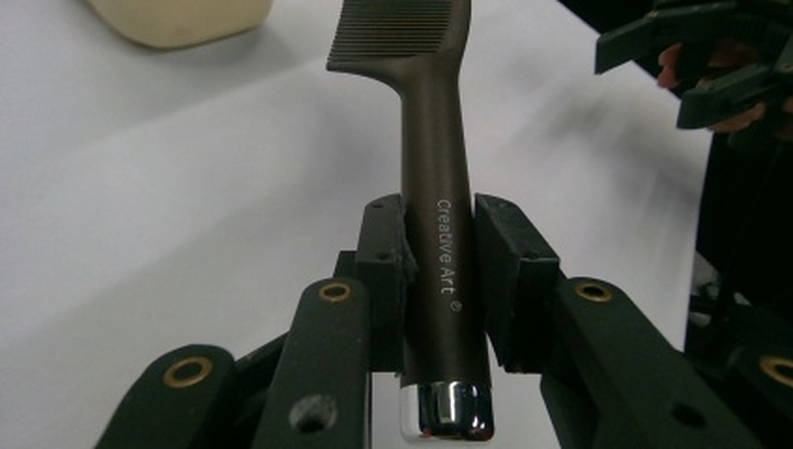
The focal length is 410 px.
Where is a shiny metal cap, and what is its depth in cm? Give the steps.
Location: (447, 406)
Opposite edges: (401, 411), (490, 411)
Size in pixels = 490 − 401 = 89 px
Physical size ≈ 1.8 cm
Depth = focal length × physical size ÷ size in pixels = 410 × 1.8 ÷ 89 = 8.3 cm
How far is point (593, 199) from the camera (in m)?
0.28
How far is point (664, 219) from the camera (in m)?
0.31
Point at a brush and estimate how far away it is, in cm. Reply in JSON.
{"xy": [401, 40], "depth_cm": 14.1}
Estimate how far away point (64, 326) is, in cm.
12.3
